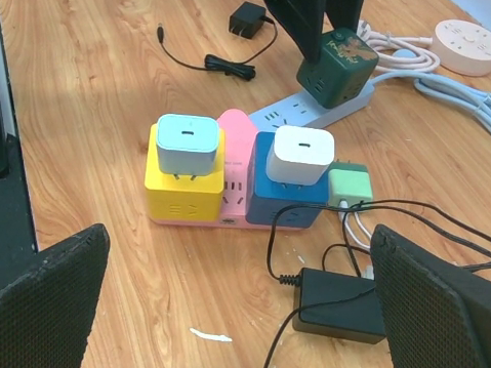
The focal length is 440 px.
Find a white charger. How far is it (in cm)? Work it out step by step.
Location: (300, 156)
Opposite edges: (269, 152), (332, 160)
Apparent size = sqrt((332 - 269)^2 + (160 - 152)^2) = 64 px
True size ≈ 4.4 cm
Distance from the camera = focal length * true size / apparent size = 440 * 4.4 / 64 = 30.3 cm
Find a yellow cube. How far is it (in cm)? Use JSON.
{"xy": [182, 197], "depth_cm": 33.7}
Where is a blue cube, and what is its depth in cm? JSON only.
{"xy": [274, 195], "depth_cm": 33.7}
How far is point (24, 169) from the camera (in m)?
0.427
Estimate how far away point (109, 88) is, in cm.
51.3
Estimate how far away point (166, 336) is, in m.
0.342
